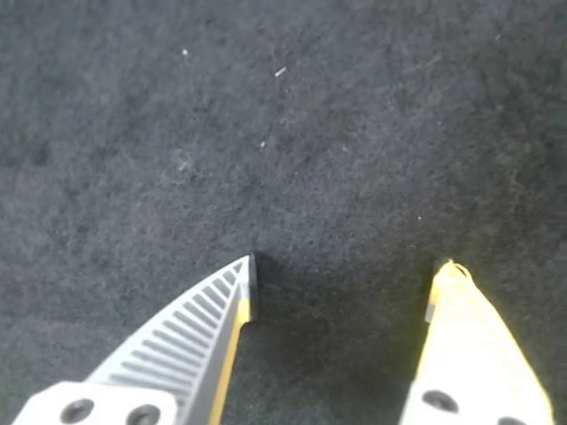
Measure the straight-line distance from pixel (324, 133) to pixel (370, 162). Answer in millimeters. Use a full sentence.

The vector from pixel (324, 133) to pixel (370, 162) has a length of 16 millimeters.

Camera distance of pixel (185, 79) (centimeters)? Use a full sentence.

Measured from the camera, pixel (185, 79) is 11.7 centimeters away.

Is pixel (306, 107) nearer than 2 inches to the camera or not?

Nope.

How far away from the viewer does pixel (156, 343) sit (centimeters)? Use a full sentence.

From where the picture was taken, pixel (156, 343) is about 9.0 centimeters away.

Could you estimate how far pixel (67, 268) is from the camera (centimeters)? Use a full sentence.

In camera coordinates, pixel (67, 268) has a depth of 13.2 centimeters.

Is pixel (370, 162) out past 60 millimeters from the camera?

Yep.

